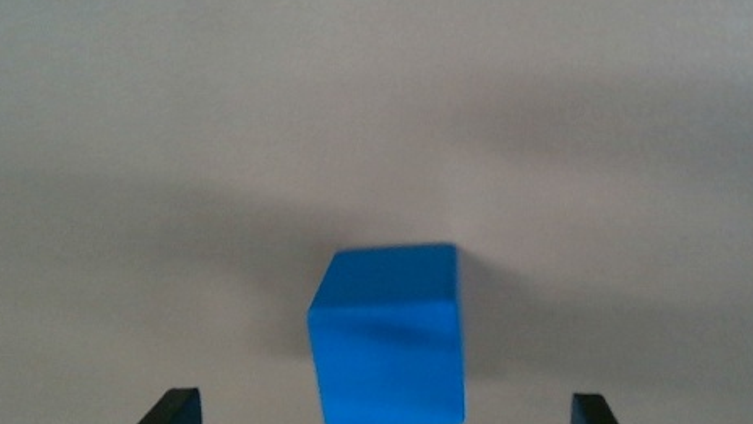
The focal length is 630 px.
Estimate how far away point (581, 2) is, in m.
0.221
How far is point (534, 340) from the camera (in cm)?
26.2
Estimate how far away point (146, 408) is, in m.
0.278
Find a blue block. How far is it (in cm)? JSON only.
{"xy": [385, 338], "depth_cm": 20.8}
